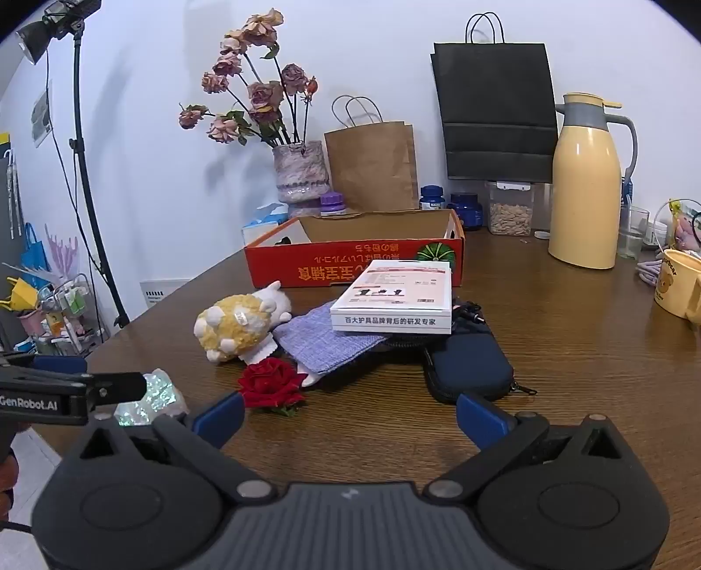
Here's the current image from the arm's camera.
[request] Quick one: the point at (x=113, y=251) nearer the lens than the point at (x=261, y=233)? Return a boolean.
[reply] False
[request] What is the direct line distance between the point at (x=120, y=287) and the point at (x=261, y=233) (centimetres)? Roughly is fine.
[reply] 105cm.
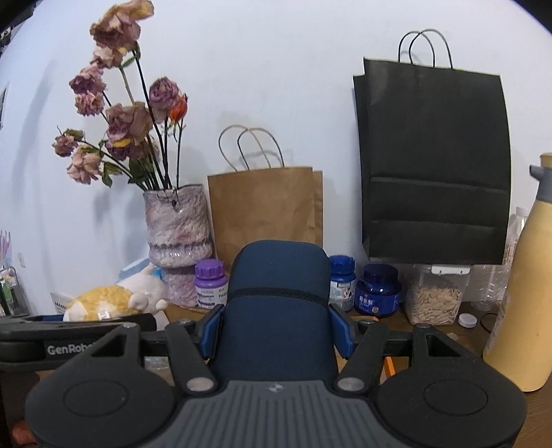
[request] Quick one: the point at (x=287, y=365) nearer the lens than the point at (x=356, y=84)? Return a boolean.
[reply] True
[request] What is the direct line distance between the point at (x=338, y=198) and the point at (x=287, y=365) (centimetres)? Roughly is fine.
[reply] 41cm.
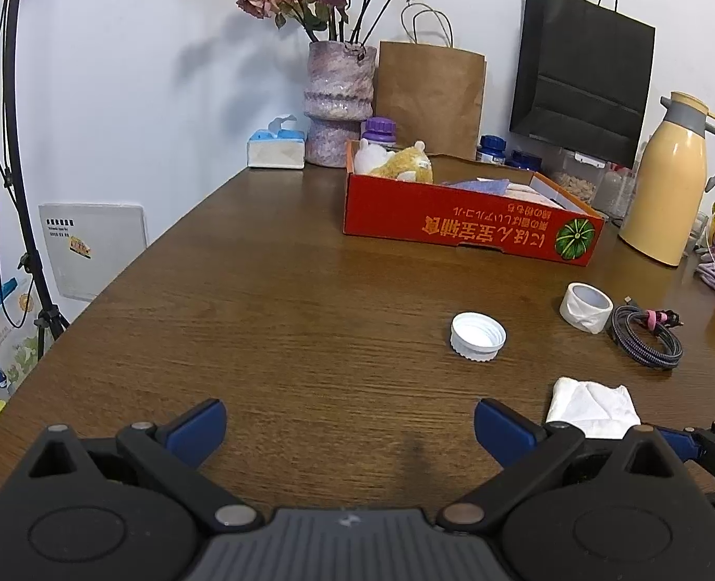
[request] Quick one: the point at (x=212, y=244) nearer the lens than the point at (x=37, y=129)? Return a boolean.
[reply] True
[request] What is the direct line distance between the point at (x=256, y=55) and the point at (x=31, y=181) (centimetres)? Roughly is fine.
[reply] 80cm.
